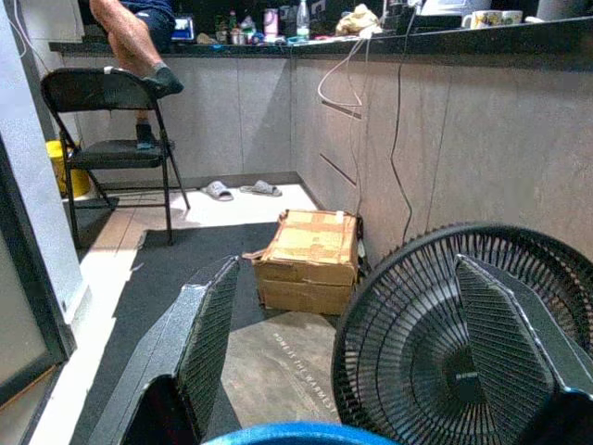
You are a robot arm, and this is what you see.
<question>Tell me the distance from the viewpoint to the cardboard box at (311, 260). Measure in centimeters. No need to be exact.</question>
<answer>Roughly 114 cm from the viewpoint.</answer>
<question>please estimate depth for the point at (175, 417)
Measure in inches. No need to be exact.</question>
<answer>It's about 3 in away.</answer>
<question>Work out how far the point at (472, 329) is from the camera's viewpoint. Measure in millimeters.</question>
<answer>I'd estimate 98 mm.</answer>
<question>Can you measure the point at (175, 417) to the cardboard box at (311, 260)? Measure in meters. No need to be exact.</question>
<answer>The distance is about 1.07 m.</answer>
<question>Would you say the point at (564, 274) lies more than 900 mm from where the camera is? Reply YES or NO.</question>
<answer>NO.</answer>
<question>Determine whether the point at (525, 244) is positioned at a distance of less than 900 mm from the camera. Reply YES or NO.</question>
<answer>YES.</answer>
